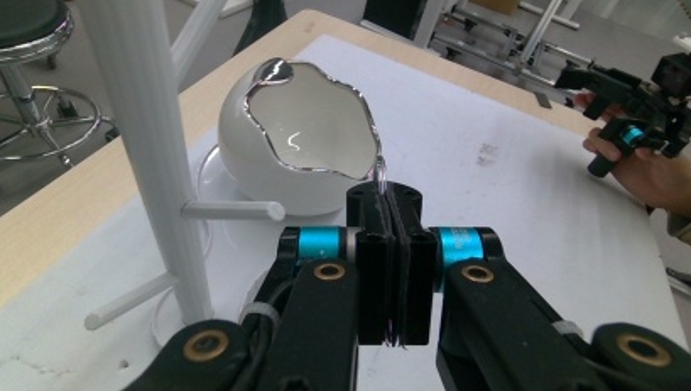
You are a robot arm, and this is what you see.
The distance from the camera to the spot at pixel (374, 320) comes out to 8.3 centimeters.
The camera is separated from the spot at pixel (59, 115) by 115.4 centimeters.
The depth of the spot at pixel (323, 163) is 35.6 centimeters.
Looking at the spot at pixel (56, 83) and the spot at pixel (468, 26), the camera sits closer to the spot at pixel (56, 83).
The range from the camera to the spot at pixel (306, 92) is 32.9 centimeters.
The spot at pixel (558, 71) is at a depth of 221.7 centimeters.
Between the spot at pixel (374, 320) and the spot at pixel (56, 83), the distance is 163.4 centimeters.
